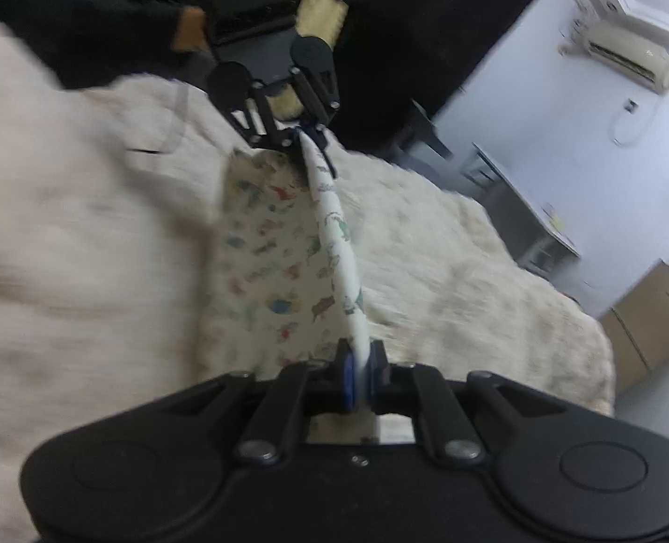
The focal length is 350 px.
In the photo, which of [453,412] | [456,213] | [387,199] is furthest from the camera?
[456,213]

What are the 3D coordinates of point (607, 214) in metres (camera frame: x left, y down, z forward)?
(-1.725, -0.372, 1.694)

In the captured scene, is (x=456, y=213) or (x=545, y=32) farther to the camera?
(x=545, y=32)

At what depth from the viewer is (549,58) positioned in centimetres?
205.1

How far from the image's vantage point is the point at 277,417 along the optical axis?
7.2 centimetres

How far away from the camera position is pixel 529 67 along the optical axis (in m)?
2.10

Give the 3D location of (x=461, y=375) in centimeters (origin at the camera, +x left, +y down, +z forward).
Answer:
(-15.8, 13.2, 40.6)

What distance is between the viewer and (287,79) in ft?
0.98

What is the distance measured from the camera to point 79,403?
172 millimetres

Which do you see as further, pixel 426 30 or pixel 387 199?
pixel 426 30

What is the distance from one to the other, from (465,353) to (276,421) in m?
0.42

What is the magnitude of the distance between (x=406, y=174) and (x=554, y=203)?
1.45 m

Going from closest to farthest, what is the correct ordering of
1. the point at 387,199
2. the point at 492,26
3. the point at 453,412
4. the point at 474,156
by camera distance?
the point at 453,412, the point at 387,199, the point at 492,26, the point at 474,156

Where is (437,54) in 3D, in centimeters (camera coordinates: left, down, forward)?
(-61.3, -135.4, 179.8)

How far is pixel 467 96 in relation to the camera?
2.20 metres

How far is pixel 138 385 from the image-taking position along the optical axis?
20.9cm

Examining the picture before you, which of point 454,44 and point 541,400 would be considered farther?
point 454,44

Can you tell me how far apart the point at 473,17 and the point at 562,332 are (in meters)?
2.14

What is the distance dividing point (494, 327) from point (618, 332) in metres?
1.25

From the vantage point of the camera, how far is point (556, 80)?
2181 mm

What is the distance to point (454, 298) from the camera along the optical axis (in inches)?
21.75

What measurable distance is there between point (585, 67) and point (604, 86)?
0.29 m

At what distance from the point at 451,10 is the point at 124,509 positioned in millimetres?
2358
